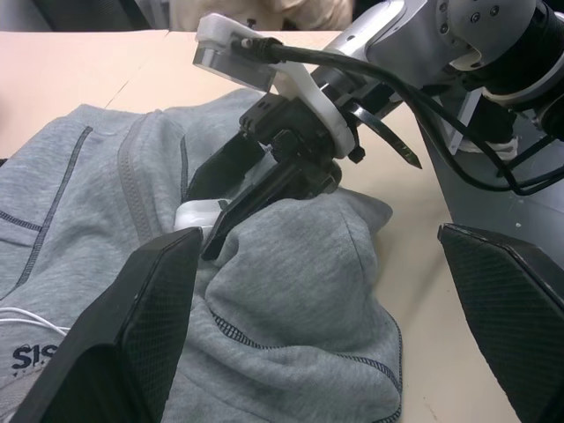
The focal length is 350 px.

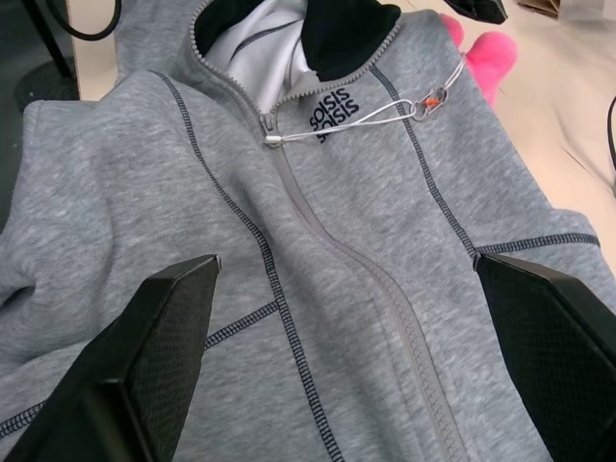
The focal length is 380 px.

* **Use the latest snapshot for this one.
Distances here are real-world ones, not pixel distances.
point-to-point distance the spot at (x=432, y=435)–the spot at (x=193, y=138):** 19.4 cm
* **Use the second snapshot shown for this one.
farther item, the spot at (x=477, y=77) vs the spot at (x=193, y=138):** The spot at (x=477, y=77)
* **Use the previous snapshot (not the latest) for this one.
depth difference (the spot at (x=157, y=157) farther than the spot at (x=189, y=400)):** 10.9 cm
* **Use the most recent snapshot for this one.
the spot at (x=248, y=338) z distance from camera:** 18.3 cm
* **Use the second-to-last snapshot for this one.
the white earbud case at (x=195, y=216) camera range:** 21.6 cm
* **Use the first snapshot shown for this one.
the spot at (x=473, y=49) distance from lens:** 21.3 cm
